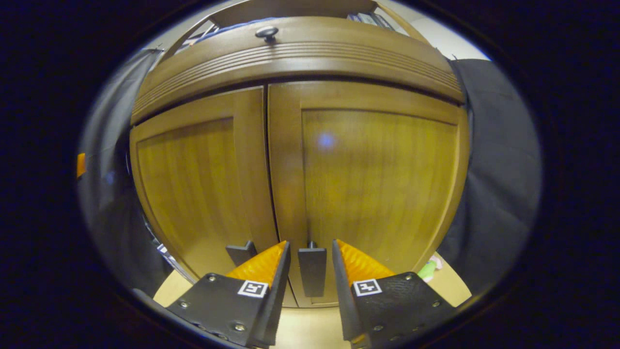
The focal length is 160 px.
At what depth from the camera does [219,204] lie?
15.5cm

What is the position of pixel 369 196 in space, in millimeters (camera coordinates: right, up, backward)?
(61, -21, -153)

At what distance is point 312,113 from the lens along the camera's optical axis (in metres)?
0.127

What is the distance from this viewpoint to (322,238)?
0.169 meters

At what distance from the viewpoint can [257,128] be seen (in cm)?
12.9

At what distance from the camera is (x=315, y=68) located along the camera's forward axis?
0.112m

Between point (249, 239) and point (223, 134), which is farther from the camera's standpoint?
point (249, 239)

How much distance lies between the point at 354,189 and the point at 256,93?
0.143 metres

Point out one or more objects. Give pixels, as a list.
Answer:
- shoe cabinet (290, 53)

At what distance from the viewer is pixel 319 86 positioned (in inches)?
4.68

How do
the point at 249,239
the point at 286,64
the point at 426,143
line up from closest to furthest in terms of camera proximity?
1. the point at 286,64
2. the point at 426,143
3. the point at 249,239

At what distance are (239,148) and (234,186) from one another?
0.150ft

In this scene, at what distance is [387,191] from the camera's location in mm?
152

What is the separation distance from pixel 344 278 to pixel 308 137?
128 millimetres

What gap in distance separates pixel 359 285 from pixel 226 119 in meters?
0.180

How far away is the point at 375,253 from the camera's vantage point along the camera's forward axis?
0.597 feet

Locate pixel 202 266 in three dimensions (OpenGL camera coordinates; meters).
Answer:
(-0.215, -0.198, -0.203)
